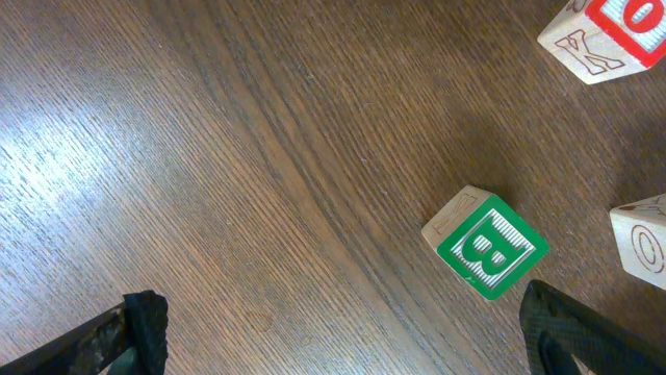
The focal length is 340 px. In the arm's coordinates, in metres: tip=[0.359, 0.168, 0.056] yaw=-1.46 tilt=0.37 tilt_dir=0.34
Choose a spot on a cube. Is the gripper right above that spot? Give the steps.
Cube: pixel (637, 218)
Going straight down, the gripper lands at: (343, 246)
Offset right in the image: about 0.117 m
Offset up in the image: about 0.019 m
Image right, in the arm's axes = (cos(yaw), sin(yaw)) = (cos(-1.46), sin(-1.46)) = (0.111, -0.994)
Image up, in the arm's axes = (-sin(yaw), cos(yaw)) = (0.994, 0.111)
Move = offset right * image right + offset up * image up = 0.117 * (0.111, -0.994) + 0.019 * (0.994, 0.111) = (0.032, -0.114) m
Goal = tip + move = (0.359, 0.168) + (0.032, -0.114) = (0.391, 0.054) m
Distance to move = sqrt(0.032^2 + (-0.114)^2) = 0.118 m
Lined up (within 0.02 m)? 0.118 >= 0.02, so no
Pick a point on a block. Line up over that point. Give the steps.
Block: pixel (605, 35)
Going straight down, the gripper lands at: (343, 246)
Offset right in the image: about 0.090 m
Offset up in the image: about 0.085 m
Image right, in the arm's axes = (cos(yaw), sin(yaw)) = (cos(-1.46), sin(-1.46)) = (0.111, -0.994)
Image up, in the arm's axes = (-sin(yaw), cos(yaw)) = (0.994, 0.111)
Move = offset right * image right + offset up * image up = 0.090 * (0.111, -0.994) + 0.085 * (0.994, 0.111) = (0.094, -0.080) m
Goal = tip + move = (0.359, 0.168) + (0.094, -0.080) = (0.453, 0.088) m
Distance to move = sqrt(0.094^2 + (-0.080)^2) = 0.123 m
Lined up already (within 0.02 m)? 0.123 >= 0.02, so no
